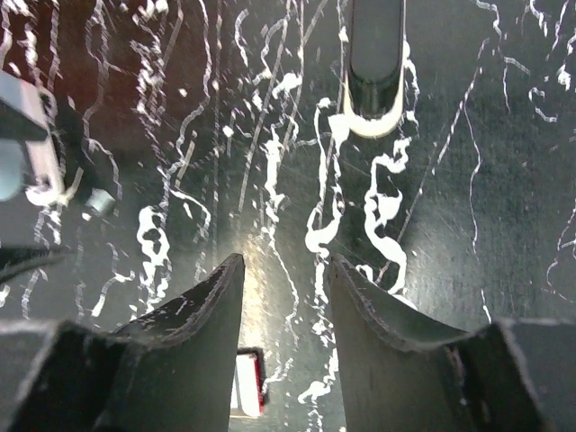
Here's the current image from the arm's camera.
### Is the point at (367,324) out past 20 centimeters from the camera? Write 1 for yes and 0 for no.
0

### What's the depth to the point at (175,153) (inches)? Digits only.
10.4

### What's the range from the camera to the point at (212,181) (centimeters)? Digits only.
25.6

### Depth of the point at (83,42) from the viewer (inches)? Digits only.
11.3

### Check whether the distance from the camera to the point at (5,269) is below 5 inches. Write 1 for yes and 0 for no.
0

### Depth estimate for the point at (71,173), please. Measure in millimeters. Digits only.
286

